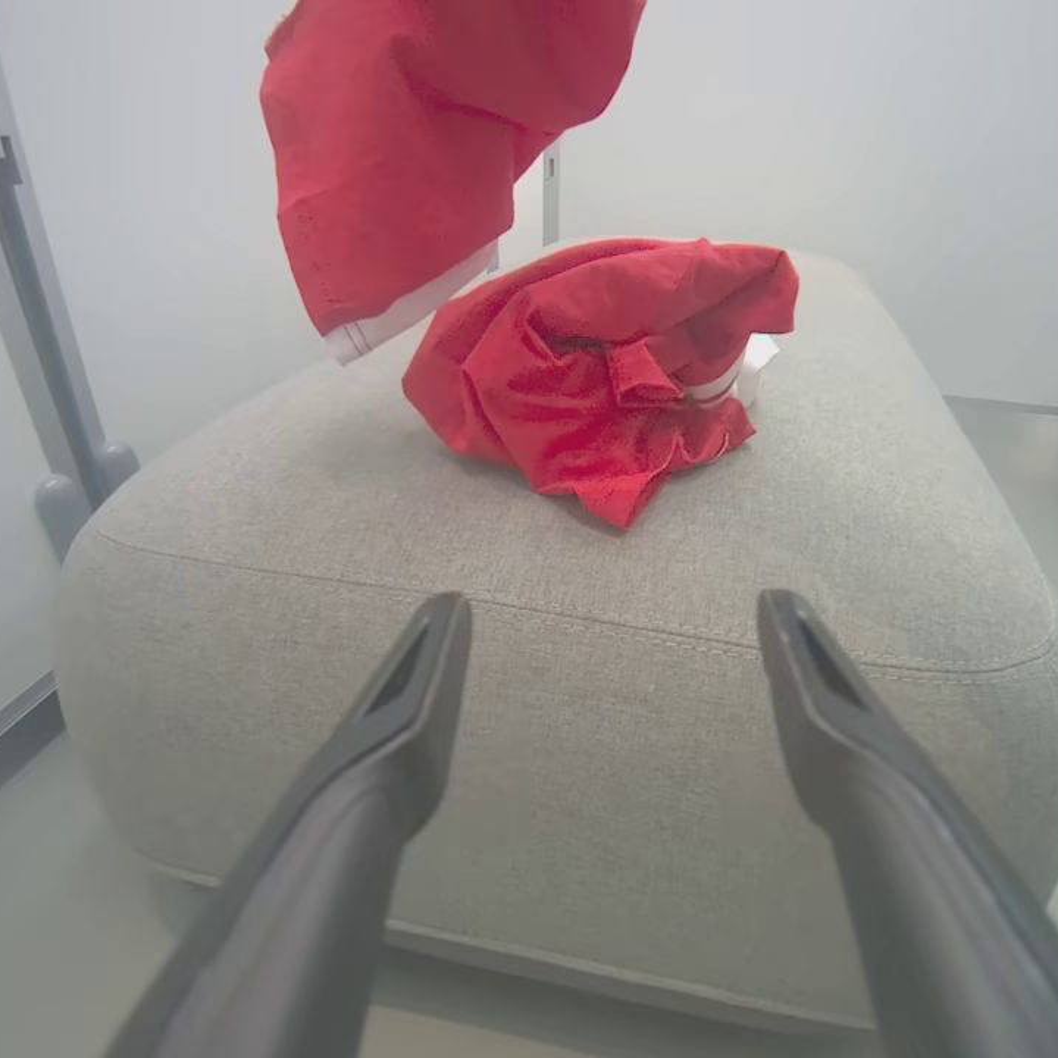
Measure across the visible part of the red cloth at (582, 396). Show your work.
True span ≈ 13.3 cm
Endpoints: (541, 491), (650, 242)
Span in pixels = √((650 - 541)² + (491 - 242)²) = 272 px
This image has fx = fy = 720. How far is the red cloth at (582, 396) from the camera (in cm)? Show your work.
Distance = focal length · true span / span in pixels = 720 · 13.3 / 272 = 35.2 cm
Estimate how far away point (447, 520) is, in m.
0.36
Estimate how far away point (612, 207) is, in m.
1.43
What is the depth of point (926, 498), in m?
0.40
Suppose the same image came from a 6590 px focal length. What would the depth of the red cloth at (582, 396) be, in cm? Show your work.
Distance = focal length · true span / span in pixels = 6590 · 13.3 / 272 = 322.2 cm
